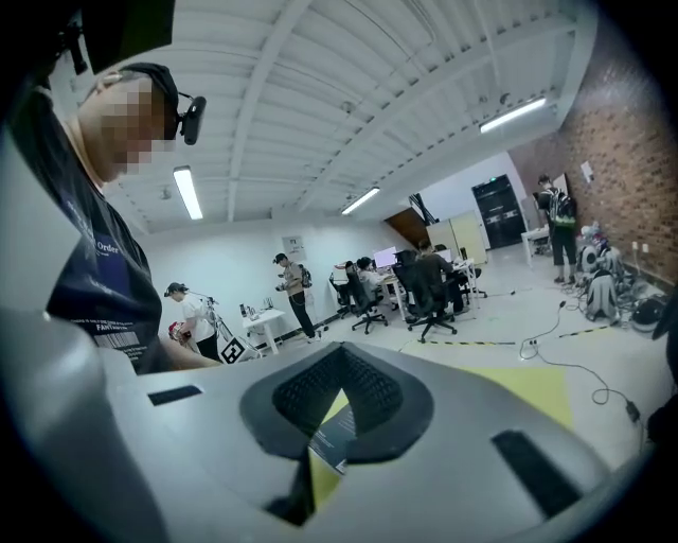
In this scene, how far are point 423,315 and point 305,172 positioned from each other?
112.69 inches

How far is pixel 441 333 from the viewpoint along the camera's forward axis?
68.22 inches

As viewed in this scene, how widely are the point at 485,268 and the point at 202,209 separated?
680.0 centimetres

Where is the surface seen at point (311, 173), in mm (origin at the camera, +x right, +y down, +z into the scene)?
(-533, -1689, 2636)

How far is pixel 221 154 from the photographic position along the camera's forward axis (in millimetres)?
1506

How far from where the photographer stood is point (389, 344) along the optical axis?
1958mm

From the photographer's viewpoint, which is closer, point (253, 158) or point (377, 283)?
point (253, 158)

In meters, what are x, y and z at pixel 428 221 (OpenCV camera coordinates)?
(3.405, -1.782, 5.689)

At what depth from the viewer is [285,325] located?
318.3 cm

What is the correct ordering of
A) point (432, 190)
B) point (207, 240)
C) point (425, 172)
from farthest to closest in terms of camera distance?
point (432, 190) → point (425, 172) → point (207, 240)

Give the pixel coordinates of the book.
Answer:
(337, 425)

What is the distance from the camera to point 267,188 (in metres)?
2.658

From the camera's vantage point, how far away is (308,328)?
2852 mm

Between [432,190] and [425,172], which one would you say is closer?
[425,172]

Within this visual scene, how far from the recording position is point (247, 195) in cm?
264.5

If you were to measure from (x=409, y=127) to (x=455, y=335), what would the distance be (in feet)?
9.833

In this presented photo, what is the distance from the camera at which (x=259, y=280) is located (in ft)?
9.999

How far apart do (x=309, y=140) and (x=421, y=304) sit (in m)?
2.577
